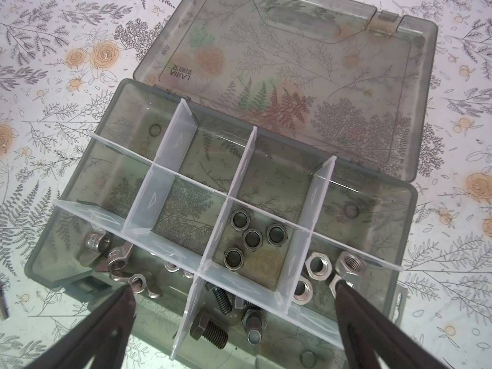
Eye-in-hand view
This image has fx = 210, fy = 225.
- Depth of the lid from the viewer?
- About 25.6 centimetres
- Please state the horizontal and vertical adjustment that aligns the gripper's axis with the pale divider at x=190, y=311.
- Left 3.9 centimetres / down 8.5 centimetres
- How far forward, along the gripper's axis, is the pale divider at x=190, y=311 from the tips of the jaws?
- About 4.9 centimetres
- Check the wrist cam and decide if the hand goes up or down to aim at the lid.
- Up
